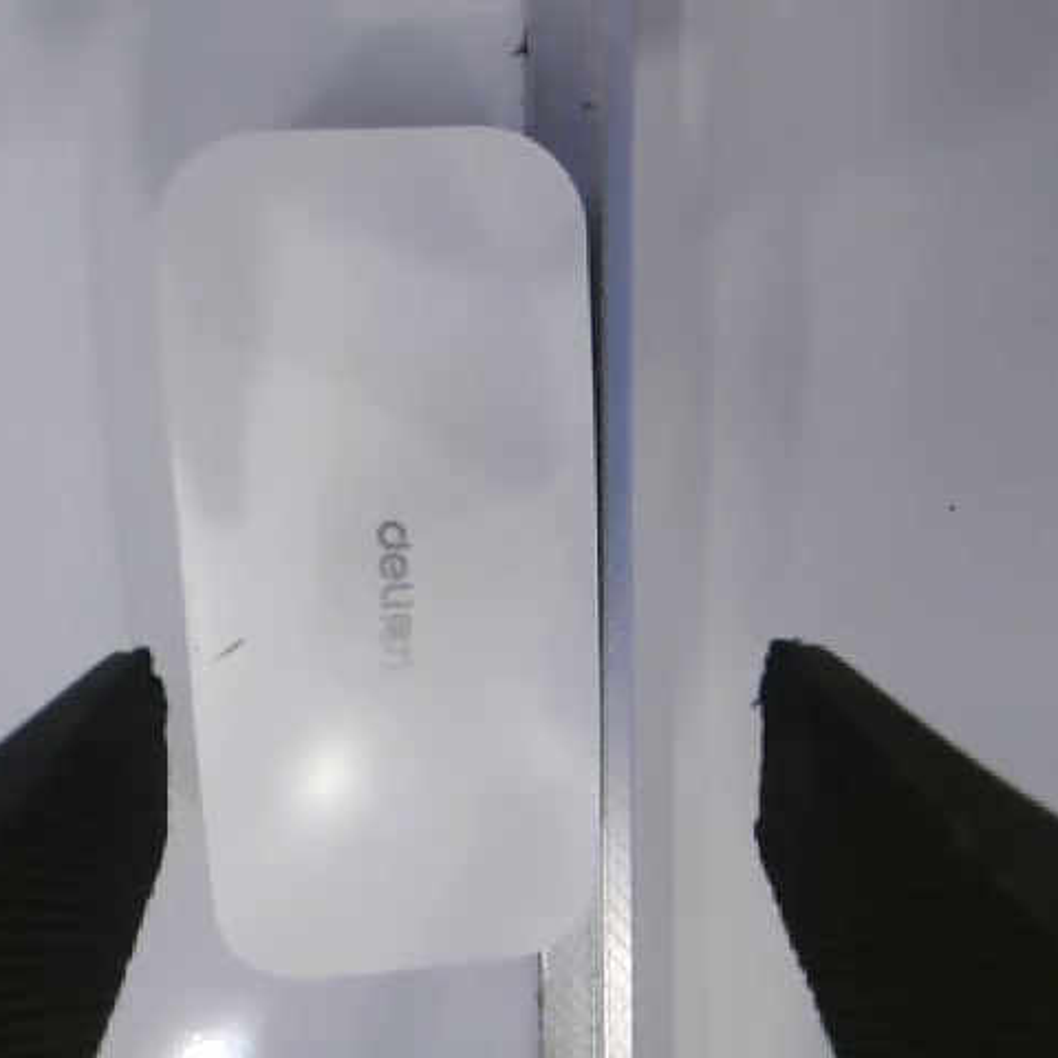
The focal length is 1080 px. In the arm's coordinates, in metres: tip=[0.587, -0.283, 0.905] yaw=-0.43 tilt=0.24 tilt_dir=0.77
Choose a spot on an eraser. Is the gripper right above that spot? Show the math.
Eraser: pixel (380, 552)
Spot straight below the gripper: (434, 611)
Offset right in the image ~ -0.007 m
Offset up in the image ~ 0.009 m
Image right, in the arm's axes = (cos(yaw), sin(yaw)) = (cos(-0.43), sin(-0.43)) = (0.909, -0.417)
Image up, in the arm's axes = (-sin(yaw), cos(yaw)) = (0.417, 0.909)
Move = offset right * image right + offset up * image up = -0.007 * (0.909, -0.417) + 0.009 * (0.417, 0.909) = (-0.003, 0.011) m
New position = tip + move = (0.587, -0.283) + (-0.003, 0.011) = (0.584, -0.272) m
Length of the move = sqrt((-0.003)**2 + 0.011**2) = 0.011 m
Lined up (within 0.02 m)? 0.011 < 0.02, so yes
